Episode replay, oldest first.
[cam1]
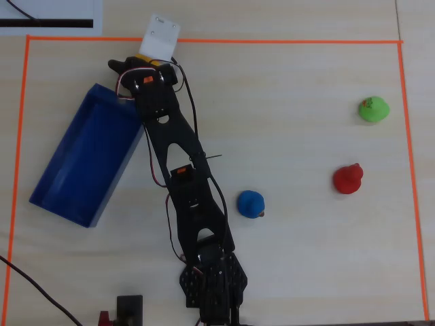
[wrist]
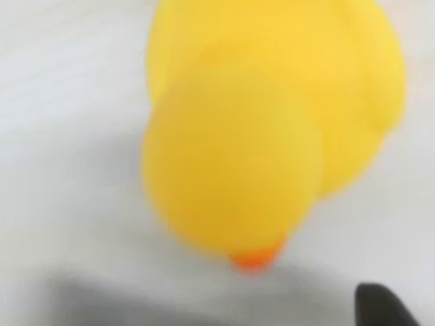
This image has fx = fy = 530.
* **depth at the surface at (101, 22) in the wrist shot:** 156 mm
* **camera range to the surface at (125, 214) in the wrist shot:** 163 mm
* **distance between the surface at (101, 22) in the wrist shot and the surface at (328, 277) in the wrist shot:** 98 mm
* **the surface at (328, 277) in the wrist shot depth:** 147 mm
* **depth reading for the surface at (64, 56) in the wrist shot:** 162 mm
